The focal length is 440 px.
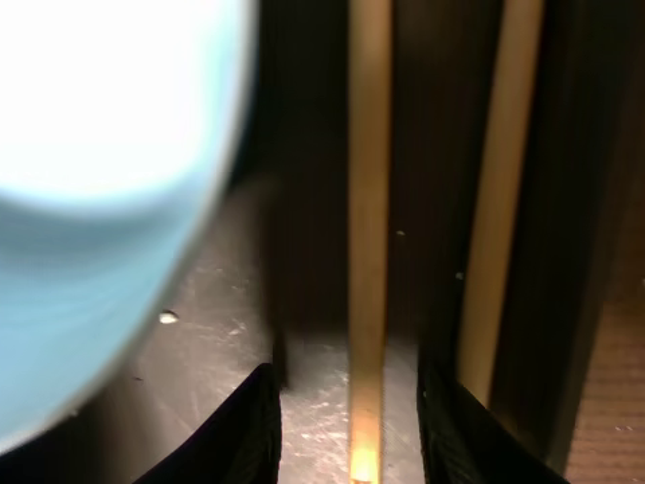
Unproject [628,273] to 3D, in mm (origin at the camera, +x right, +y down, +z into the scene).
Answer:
(65, 7, 90)

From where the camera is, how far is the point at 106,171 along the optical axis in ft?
0.300

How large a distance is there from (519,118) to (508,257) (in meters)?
0.028

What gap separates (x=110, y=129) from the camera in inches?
3.52

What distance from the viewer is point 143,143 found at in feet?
0.293

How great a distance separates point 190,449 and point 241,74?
6.6cm

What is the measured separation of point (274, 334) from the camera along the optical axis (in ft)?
0.329

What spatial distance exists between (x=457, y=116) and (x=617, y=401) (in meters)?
0.075

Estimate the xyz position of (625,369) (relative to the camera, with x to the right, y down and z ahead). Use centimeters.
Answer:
(6.9, 2.9, 9.5)

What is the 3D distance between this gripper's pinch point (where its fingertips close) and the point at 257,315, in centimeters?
2.6

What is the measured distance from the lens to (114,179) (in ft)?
0.300

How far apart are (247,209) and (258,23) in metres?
0.037

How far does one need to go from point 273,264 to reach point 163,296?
0.027m

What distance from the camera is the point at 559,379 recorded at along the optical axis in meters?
0.097

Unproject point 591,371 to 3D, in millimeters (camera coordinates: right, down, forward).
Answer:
(61, 30, 96)

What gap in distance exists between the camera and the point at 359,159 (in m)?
0.086

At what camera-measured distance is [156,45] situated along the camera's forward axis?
85 millimetres

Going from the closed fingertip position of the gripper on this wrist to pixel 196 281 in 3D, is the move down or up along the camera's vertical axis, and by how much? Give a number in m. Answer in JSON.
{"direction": "up", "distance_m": 0.026}

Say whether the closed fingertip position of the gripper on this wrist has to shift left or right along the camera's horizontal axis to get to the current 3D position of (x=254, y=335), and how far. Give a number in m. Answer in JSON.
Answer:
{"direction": "left", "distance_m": 0.019}

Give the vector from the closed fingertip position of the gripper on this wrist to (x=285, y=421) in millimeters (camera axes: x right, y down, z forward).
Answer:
(-13, 9, 11)

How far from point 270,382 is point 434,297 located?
0.127 feet

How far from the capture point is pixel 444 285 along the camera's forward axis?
0.307 ft
